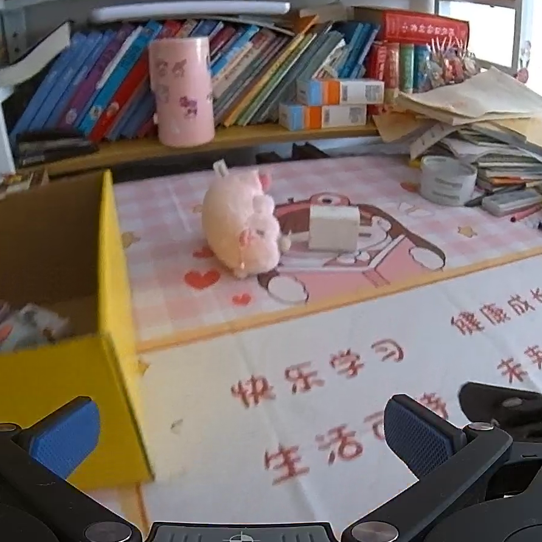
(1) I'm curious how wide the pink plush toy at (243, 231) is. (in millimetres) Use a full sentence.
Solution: The width of the pink plush toy at (243, 231) is 69 mm.
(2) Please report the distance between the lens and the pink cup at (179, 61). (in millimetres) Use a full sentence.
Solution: The distance between the lens and the pink cup at (179, 61) is 561 mm.
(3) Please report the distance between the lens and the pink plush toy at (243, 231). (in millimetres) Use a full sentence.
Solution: From the lens, the pink plush toy at (243, 231) is about 390 mm away.
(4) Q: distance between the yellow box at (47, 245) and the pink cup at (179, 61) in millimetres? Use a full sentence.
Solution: Taking depth into account, the yellow box at (47, 245) and the pink cup at (179, 61) are 351 mm apart.
